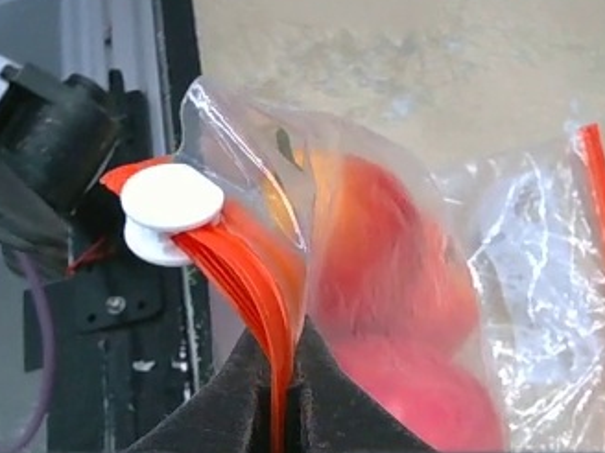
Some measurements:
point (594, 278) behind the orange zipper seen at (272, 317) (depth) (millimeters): 344
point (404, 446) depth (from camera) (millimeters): 80
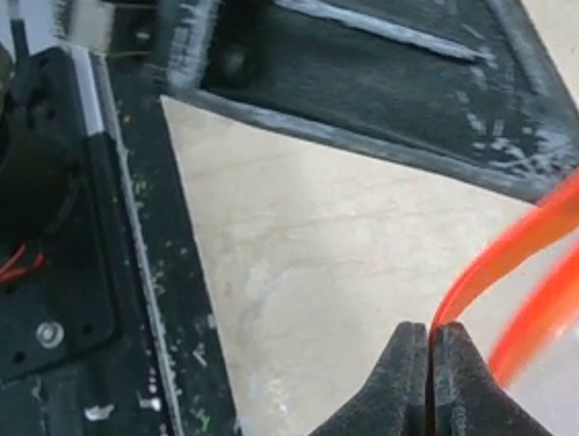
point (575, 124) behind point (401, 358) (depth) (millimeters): 31
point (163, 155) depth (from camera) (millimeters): 485
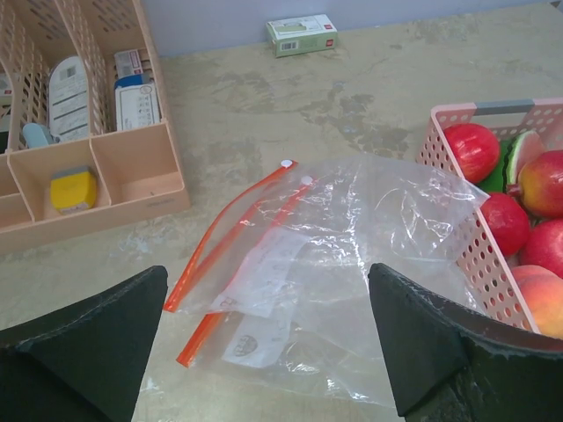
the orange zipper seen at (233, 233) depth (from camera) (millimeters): 392
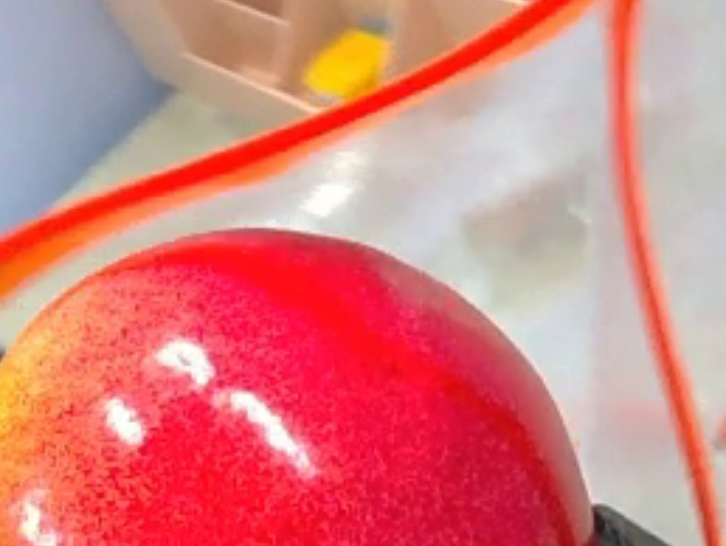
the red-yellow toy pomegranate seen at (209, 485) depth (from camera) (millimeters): 95
